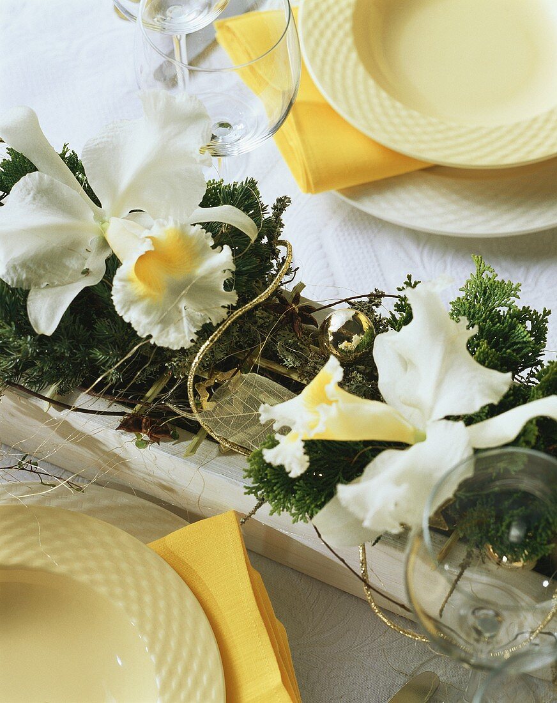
If you measured the yellow orchid throat at x=332, y=420 with a tape, what would you get along its longest side? Roughly is fine.
Answer: close to 77 millimetres
How wide is the glass stem at x=181, y=60 where the fingers would close on it? Roughly is fine.
Answer: Somewhere near 8 millimetres.
At what distance from the camera does the small gold bauble at x=346, y=334 appear? Roughly is fine.
Answer: Around 606 millimetres.
Let me know the depth of the gold glitter ribbon at x=219, y=333. Roughly is fine.
Answer: 603 millimetres or so.
I'd like the distance from the camera to the yellow orchid throat at x=332, y=420. Roughly is fine.
Answer: It's 489 millimetres away.
